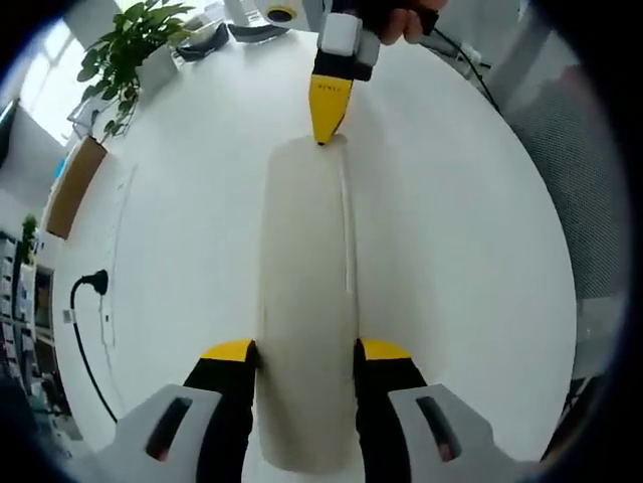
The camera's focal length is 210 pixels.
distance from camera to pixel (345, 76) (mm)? 104 mm or so.
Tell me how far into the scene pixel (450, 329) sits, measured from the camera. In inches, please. About 4.7 in.
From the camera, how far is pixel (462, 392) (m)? Pixel (462, 392) sits about 0.100 m away.
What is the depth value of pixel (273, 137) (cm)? Maybe 19.9 cm.
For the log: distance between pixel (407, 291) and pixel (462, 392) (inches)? Just about 3.9 in.
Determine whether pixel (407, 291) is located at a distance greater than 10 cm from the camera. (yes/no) yes
